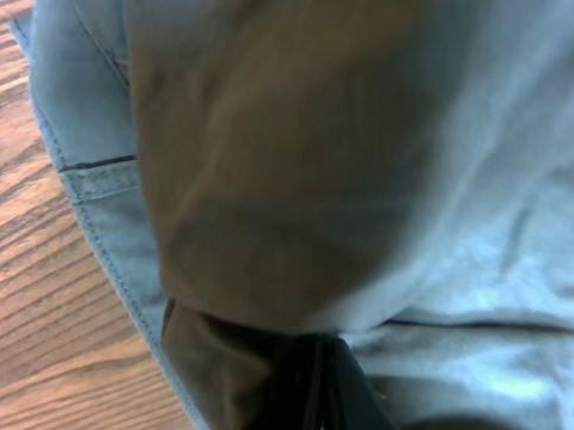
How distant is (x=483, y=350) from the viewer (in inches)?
8.69

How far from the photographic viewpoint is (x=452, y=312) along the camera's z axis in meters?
0.209

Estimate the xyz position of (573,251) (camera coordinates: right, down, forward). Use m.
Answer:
(0.163, 0.021, 0.205)

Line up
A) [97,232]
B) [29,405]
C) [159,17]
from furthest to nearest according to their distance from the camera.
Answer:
[29,405] > [97,232] > [159,17]

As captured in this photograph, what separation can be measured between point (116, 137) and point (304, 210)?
8.1 centimetres

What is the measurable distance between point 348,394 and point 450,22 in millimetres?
152

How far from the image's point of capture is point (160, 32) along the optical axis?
147 millimetres

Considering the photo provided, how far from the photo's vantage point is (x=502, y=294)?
206 millimetres

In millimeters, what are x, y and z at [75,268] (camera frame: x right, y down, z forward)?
(-95, 24, 186)

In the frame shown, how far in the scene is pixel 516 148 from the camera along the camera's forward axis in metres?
0.184

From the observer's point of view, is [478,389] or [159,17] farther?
[478,389]

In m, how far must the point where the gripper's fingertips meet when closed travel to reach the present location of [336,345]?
0.013

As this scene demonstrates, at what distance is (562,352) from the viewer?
0.228 m

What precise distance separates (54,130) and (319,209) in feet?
0.355

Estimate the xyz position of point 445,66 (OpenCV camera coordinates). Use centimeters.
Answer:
(6.7, -6.3, 15.9)

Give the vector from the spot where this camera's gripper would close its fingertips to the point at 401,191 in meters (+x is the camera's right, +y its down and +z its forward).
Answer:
(0.042, -0.044, 0.073)

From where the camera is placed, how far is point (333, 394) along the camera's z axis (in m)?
0.066

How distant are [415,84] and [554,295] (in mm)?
155

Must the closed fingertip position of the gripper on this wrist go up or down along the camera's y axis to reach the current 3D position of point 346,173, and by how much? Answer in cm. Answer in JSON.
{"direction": "up", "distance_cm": 5.1}

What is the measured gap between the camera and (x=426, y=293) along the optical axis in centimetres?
20.5

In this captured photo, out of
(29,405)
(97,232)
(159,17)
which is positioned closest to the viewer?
(159,17)

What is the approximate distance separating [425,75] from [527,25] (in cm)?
5.5

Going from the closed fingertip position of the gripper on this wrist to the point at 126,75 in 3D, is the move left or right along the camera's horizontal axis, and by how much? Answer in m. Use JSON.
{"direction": "left", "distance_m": 0.070}

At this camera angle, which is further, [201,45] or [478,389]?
[478,389]

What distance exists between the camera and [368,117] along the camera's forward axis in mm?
156

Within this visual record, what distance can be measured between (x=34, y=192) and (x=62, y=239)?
2.3 cm

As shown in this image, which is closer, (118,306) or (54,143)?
(54,143)
